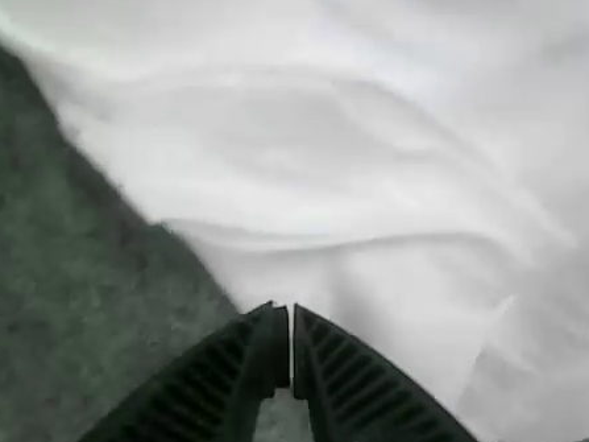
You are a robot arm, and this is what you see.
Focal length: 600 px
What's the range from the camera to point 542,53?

Point 542,53 sits about 16.4 cm away.

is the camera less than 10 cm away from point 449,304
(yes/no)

No.

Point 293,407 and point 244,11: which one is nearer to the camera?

The nearer one is point 244,11.

